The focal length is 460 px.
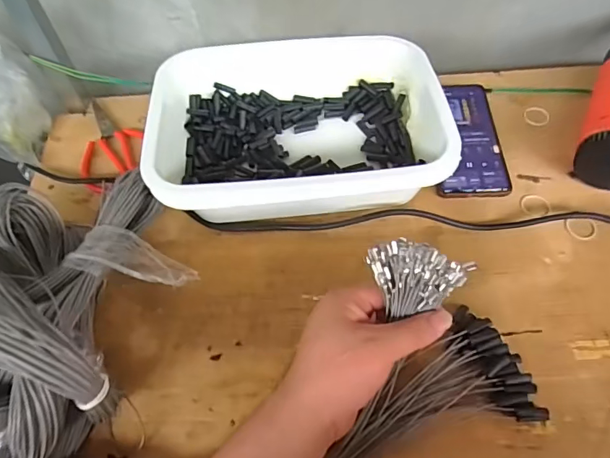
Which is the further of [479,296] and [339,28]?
[339,28]

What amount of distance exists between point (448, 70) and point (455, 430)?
1.551ft

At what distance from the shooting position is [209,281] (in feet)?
1.473

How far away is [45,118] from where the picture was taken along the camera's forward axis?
0.553 m

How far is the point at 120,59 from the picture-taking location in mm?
644

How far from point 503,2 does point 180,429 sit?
61.6cm

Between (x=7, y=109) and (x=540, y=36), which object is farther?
(x=540, y=36)

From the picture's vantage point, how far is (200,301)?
0.438 meters

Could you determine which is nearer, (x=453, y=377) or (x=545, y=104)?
(x=453, y=377)

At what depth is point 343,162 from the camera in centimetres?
50.1

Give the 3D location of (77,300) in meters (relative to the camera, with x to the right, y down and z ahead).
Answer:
(-0.178, 0.056, 0.362)

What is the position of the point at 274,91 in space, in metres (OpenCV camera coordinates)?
(-0.036, -0.164, 0.552)

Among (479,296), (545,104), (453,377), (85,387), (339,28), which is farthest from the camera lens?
(339,28)

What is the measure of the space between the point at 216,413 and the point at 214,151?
0.884 ft

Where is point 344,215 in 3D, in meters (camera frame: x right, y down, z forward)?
(0.042, -0.015, 0.491)

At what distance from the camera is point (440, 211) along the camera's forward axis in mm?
486

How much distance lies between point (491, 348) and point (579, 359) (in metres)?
0.080

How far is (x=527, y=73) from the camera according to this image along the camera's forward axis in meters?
0.586

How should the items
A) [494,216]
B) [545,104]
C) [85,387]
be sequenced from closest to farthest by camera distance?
[85,387]
[494,216]
[545,104]

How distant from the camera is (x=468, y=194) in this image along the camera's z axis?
488 mm

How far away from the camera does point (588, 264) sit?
440 mm

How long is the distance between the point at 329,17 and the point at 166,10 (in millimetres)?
213

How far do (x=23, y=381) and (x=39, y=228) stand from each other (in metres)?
0.169
